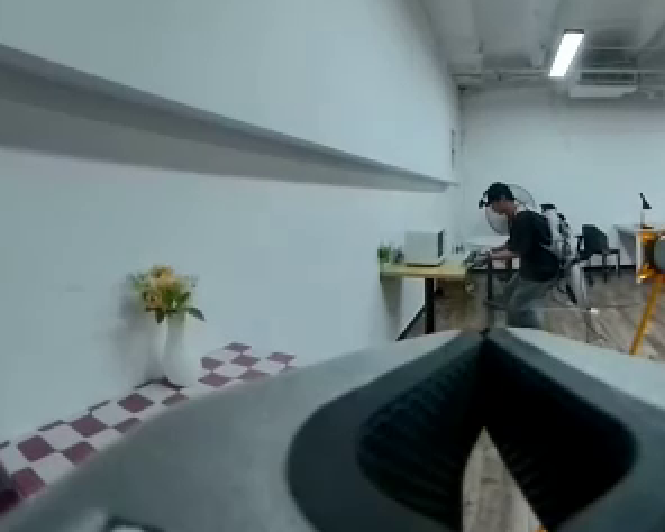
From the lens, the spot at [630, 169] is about 3.31 meters away.
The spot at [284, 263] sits 1.55 meters from the camera.
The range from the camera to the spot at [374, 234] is 2.37 meters.
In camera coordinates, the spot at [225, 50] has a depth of 0.89 meters.
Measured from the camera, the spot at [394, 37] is 1.96 meters away.
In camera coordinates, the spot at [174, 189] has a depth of 1.04 meters.
